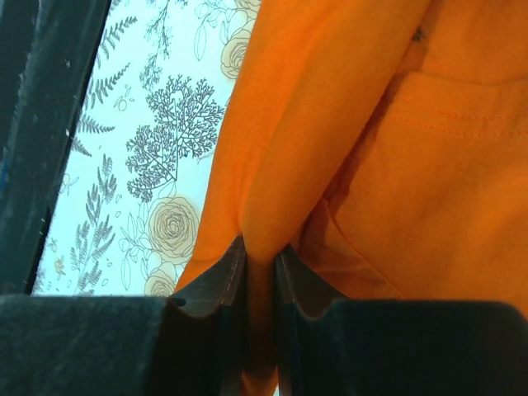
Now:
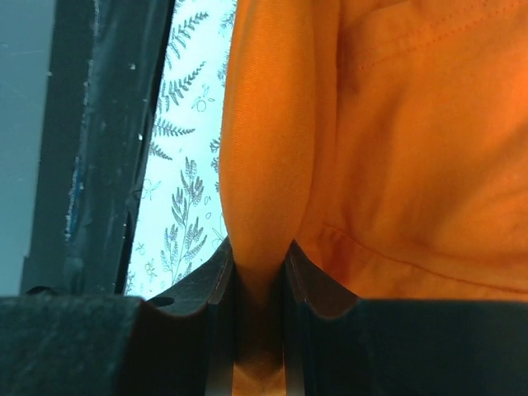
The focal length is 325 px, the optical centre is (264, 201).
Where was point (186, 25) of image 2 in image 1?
[117, 28]
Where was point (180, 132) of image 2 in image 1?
[101, 129]
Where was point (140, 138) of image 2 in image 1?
[67, 133]
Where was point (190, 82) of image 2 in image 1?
[115, 81]
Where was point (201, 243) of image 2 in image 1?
[109, 242]
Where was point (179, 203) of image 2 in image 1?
[93, 200]
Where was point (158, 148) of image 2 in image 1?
[80, 143]
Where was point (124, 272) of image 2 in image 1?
[36, 269]
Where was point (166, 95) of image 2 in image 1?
[92, 92]
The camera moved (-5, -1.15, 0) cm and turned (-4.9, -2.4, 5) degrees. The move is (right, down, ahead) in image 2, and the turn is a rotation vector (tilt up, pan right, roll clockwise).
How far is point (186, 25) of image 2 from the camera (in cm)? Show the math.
Same point in image 1: (117, 28)
Lens distortion: small
With the camera's turn undone = (117, 28) rotated by (4.9, 2.4, -5) degrees = (110, 8)
Parallax in x = 110 - 186 = -76 px
Pixels from centre = 110 - 264 = -154 px
Depth = (focal length · move right - pixels from centre · move ahead) / parallax = (325 · (-5) - (-154) · 0) / (-76) = (-1625 - 0) / (-76) = -1625 / (-76) = 21.4 cm
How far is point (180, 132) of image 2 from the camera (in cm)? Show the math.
Same point in image 1: (101, 129)
Lens distortion: small
With the camera's turn undone = (101, 129) rotated by (4.9, 2.4, -5) degrees = (108, 115)
Parallax in x = 108 - 180 = -72 px
Pixels from centre = 108 - 264 = -156 px
Depth = (focal length · move right - pixels from centre · move ahead) / parallax = (325 · (-5) - (-156) · 0) / (-72) = (-1625 - 0) / (-72) = -1625 / (-72) = 22.6 cm
